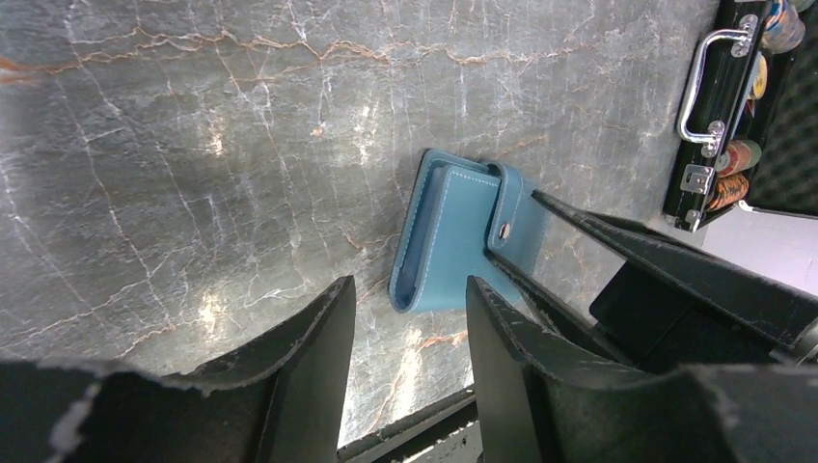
Project the fingertip-to-card holder near <473, 212> vector onto the approach axis: how long is it? Measure in centimetres. Roughly is fine.

6cm

Where does the card holder near <473, 212> sit, left or right, with respect to the gripper?

Right

